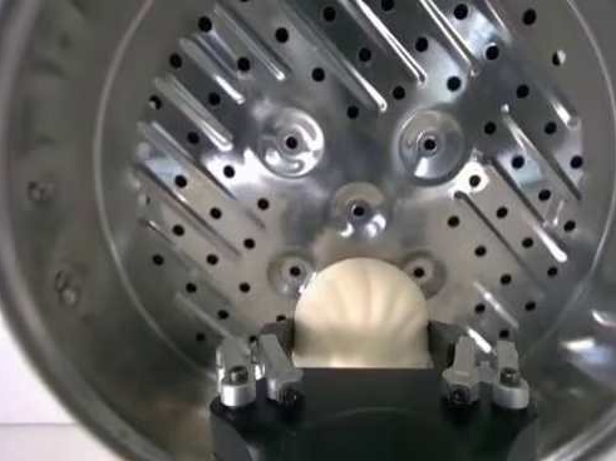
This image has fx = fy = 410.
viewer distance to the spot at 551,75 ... 8 in
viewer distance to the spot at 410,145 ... 8 in
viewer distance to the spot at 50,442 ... 19 in
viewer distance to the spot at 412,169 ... 9 in
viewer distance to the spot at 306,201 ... 9 in
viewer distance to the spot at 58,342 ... 7 in
